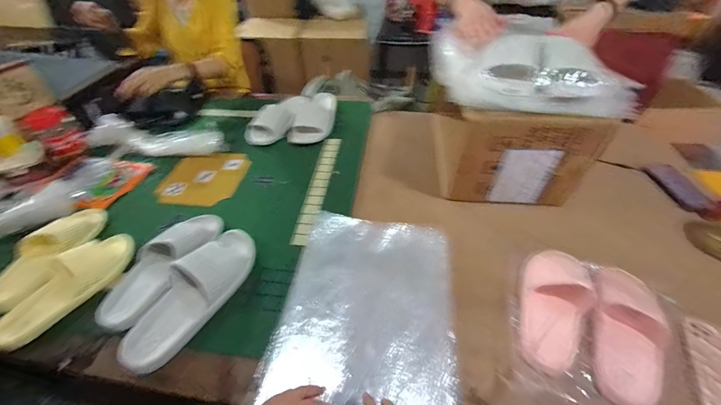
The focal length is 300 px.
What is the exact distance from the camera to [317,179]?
2.638ft

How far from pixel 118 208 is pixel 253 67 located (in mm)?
757

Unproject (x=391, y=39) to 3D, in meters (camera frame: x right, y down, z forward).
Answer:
(0.208, -1.097, 2.029)

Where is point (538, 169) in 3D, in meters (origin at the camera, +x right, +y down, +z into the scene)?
(0.382, -0.071, 0.651)

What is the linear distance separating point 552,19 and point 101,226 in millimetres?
1289

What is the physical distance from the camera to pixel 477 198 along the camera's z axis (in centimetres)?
71.5

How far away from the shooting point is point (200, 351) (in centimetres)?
52.2

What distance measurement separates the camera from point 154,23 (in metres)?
1.136

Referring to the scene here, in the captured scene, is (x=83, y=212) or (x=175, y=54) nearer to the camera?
(x=83, y=212)

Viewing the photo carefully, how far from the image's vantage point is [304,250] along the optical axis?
62.8 centimetres

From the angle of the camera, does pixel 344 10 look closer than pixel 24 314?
No

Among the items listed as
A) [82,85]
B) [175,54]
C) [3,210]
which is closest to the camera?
[3,210]

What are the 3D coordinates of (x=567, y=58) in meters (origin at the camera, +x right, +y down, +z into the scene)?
(0.420, -0.292, 0.612)

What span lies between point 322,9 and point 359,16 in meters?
0.315

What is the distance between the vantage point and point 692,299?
604 millimetres

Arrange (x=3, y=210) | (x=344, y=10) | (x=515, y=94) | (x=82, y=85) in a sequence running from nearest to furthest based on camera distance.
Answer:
(x=515, y=94) → (x=3, y=210) → (x=82, y=85) → (x=344, y=10)

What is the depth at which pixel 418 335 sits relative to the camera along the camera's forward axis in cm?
53.6

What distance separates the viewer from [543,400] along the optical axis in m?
0.467

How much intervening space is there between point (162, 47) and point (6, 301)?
101.2cm

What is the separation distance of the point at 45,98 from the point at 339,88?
904 mm

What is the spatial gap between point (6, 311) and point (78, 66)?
0.817 m

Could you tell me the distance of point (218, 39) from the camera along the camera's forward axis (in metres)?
1.037

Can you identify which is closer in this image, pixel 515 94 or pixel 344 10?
pixel 515 94
